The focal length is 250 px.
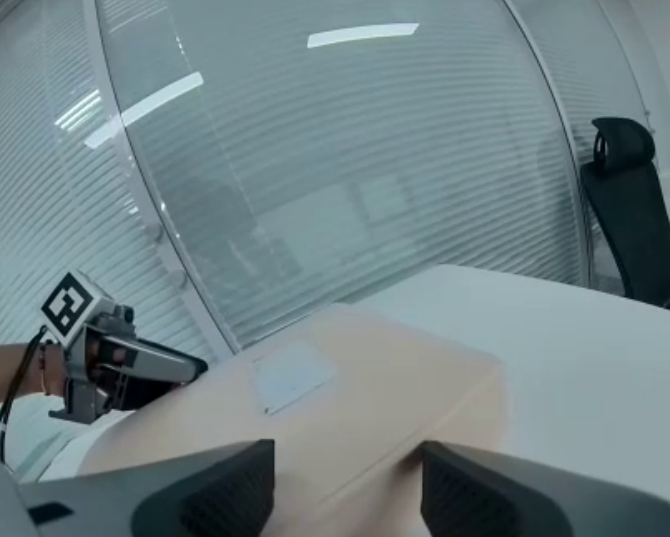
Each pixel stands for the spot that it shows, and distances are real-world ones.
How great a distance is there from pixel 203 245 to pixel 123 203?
19.2cm

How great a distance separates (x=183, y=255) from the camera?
0.440 m

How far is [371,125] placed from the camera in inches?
19.64

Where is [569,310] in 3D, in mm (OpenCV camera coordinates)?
(251, 34, 208)

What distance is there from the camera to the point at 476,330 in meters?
0.260

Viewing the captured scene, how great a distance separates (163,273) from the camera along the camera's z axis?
1.452 ft

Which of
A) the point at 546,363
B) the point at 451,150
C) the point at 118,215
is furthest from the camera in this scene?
the point at 451,150

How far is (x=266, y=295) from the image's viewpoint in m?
0.486

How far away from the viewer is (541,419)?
124mm

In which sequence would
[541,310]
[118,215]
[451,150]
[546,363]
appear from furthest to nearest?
[451,150], [118,215], [541,310], [546,363]

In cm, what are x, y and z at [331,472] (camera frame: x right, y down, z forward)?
(-0.2, 8.5, 8.4)

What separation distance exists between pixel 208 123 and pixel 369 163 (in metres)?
0.323

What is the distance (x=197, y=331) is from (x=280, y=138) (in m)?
0.413

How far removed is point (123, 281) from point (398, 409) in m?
0.563

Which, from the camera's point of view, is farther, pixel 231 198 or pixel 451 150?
pixel 451 150

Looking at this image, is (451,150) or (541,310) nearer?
(541,310)

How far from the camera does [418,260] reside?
0.544 m

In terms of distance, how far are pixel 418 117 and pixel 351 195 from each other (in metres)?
0.241

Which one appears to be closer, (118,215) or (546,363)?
(546,363)

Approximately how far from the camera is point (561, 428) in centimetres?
11.0

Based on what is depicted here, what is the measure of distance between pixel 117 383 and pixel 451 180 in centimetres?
69.3

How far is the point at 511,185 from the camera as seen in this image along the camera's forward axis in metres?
0.578

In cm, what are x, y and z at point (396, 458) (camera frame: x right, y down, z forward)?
(2.6, 7.8, 8.4)
